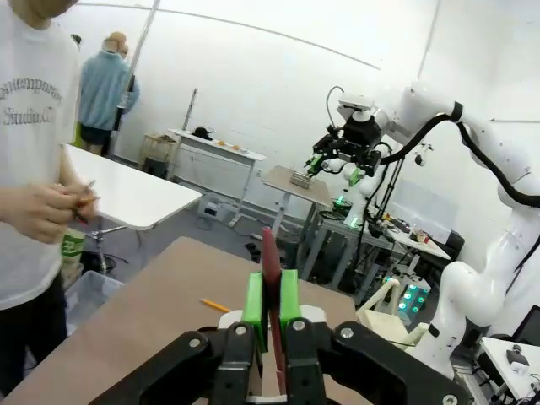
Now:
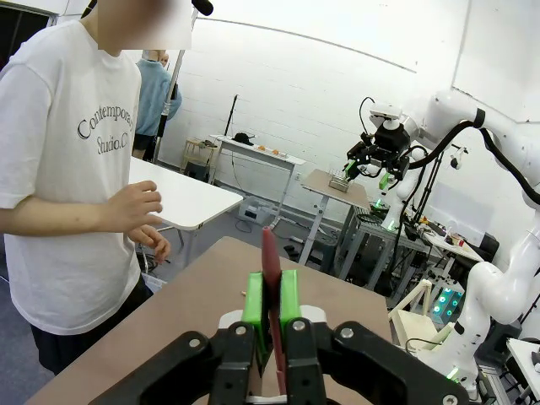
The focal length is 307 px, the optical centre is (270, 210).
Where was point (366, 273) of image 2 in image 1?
[329, 271]
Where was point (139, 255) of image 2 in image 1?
[95, 254]
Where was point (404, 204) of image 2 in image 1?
[367, 201]
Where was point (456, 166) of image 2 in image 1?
[420, 163]
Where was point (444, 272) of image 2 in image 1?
[409, 269]
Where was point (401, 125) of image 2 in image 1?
[372, 117]
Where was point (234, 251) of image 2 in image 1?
[192, 252]
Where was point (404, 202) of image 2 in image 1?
[367, 199]
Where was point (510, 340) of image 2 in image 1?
[484, 339]
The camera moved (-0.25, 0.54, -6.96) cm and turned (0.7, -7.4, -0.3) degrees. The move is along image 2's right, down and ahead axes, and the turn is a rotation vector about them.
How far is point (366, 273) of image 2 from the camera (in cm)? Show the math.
In image 1: (329, 271)
Lens distortion: small
Without the rotation = (329, 271) rotated by (-0.7, 7.4, 0.3) degrees = (371, 277)
Shift in x = 371 - 366 = 5 px, too small to triangulate
Depth by eye ≈ 272.6 cm
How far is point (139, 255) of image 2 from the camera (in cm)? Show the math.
In image 1: (95, 254)
Lens distortion: too large to triangulate
Depth by eye ≈ 215.4 cm
